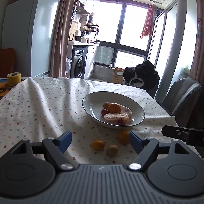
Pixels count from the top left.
* **viewer distance to the spot at pixel (x=186, y=61):** 110.7 cm.
* **range to the spot at pixel (x=167, y=178):** 4.3 cm.
* **distance the table at (x=39, y=109) to the spot at pixel (x=101, y=41):** 290.4 cm.
* **the table at (x=39, y=109)/the spot at pixel (x=163, y=44) farther from lens:** The spot at pixel (x=163, y=44).
* **distance from the spot at pixel (x=167, y=178) to the spot at pixel (x=163, y=44):** 217.0 cm.
* **depth of the spot at pixel (x=105, y=123):** 29.1 cm.
* **camera range to the spot at pixel (x=84, y=61):** 215.9 cm.
* **the spot at pixel (x=101, y=41) depth from viewpoint:** 274.1 cm.
